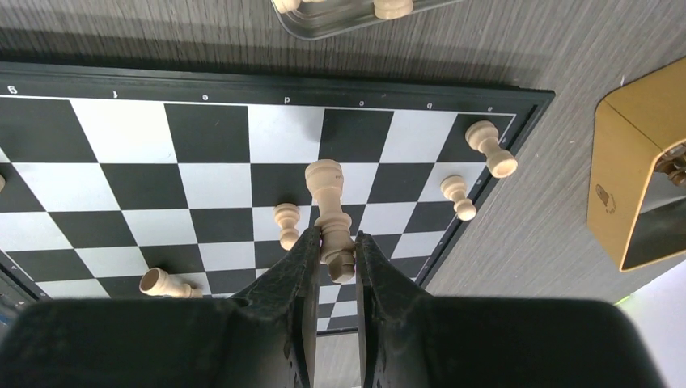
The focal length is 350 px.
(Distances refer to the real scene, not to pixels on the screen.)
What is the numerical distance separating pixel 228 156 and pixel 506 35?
0.155 m

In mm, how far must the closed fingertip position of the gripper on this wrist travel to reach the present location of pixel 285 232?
68

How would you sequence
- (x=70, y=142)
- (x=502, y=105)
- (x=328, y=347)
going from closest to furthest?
(x=70, y=142) < (x=502, y=105) < (x=328, y=347)

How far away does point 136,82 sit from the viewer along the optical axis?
14.1cm

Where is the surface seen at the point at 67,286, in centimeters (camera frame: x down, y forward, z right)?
(6.3, 24.0, -19.2)

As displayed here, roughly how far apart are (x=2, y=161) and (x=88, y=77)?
67 mm

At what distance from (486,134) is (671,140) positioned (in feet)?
0.329

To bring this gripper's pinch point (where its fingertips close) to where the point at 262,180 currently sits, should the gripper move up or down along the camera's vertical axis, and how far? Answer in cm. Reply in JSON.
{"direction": "up", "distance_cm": 2.5}

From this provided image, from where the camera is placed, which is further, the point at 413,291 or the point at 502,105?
the point at 502,105

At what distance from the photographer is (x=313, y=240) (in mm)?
124

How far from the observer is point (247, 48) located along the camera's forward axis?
0.523ft

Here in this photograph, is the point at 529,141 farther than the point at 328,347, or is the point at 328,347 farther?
the point at 328,347

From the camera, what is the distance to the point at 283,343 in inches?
2.13

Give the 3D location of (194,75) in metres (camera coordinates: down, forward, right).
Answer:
(-0.049, 0.143, -0.062)

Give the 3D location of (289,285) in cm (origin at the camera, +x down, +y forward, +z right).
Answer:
(2.1, 8.3, -1.3)

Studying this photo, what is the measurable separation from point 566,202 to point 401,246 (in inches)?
6.30

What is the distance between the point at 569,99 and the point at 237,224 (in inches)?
8.75

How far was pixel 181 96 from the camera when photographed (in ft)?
0.492

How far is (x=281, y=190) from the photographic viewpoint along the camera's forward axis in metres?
0.203

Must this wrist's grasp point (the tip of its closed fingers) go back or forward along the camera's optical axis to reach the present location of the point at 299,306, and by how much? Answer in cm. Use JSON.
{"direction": "back", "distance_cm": 7.9}

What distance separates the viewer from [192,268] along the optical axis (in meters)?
0.248

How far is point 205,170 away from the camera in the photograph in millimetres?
183

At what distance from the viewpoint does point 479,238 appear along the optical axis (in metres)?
0.332

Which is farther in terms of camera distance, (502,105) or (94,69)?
(502,105)

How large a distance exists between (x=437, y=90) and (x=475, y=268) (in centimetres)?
26.7

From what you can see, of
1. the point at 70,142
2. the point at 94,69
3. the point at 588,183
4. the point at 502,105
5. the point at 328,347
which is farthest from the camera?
the point at 328,347

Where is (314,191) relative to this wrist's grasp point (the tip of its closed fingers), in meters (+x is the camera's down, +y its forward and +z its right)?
(-0.019, 0.009, -0.011)
